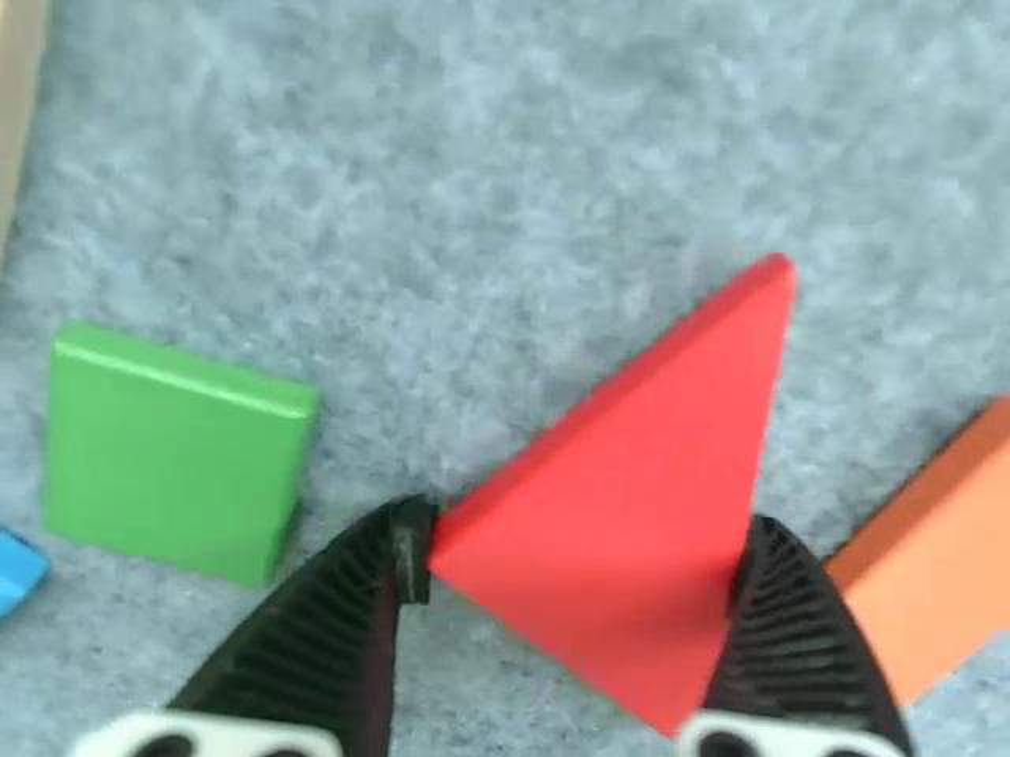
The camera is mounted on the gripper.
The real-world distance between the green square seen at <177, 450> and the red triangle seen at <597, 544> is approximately 7.0 cm.
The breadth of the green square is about 4.0 cm.
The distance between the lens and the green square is 11.7 cm.
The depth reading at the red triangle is 11.7 cm.
